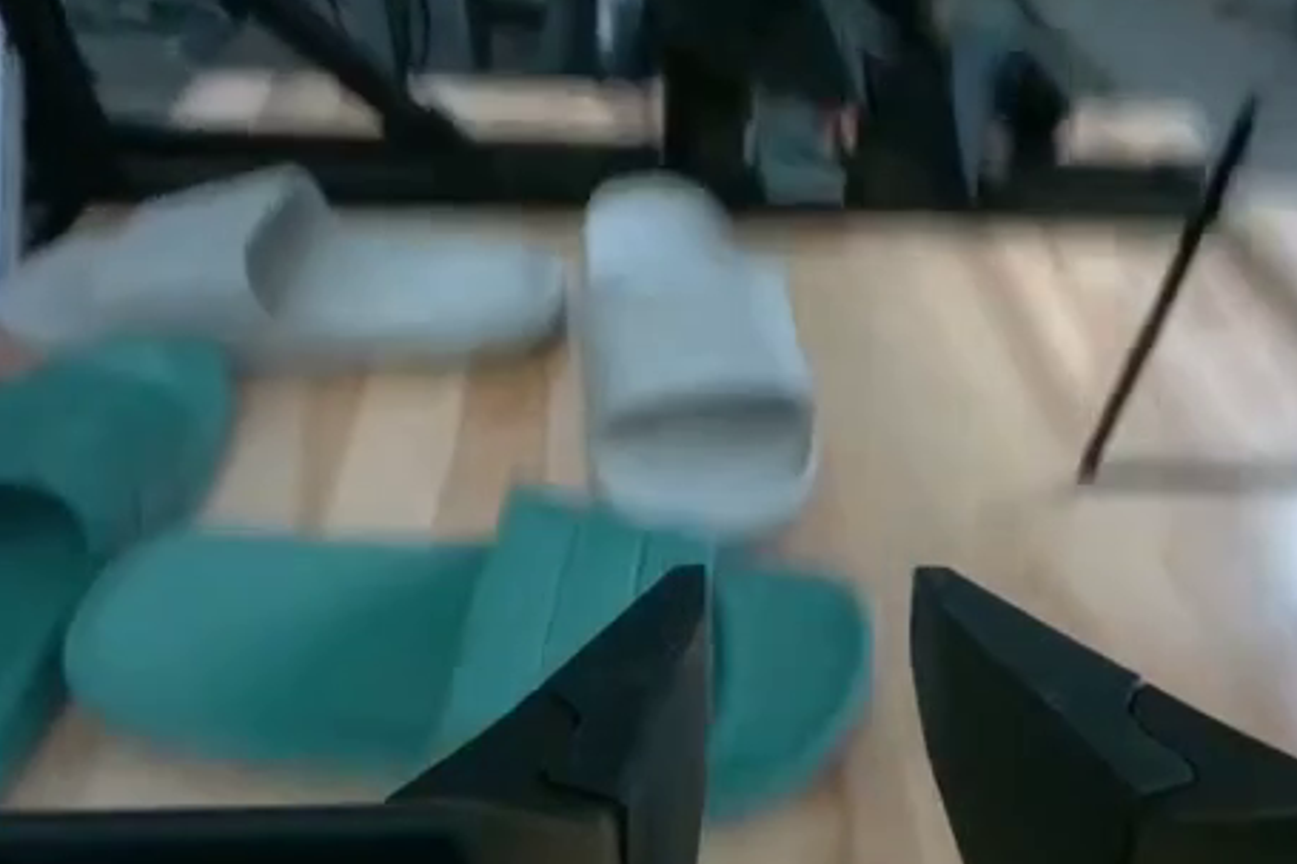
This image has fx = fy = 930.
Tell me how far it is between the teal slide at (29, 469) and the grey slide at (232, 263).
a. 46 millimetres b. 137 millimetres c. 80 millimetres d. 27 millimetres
b

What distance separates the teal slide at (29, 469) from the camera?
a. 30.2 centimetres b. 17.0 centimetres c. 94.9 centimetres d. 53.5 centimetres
a

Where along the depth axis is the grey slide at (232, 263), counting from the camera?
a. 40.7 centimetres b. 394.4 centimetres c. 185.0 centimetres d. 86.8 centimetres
a

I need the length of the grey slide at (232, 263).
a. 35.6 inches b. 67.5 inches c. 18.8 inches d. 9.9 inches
d

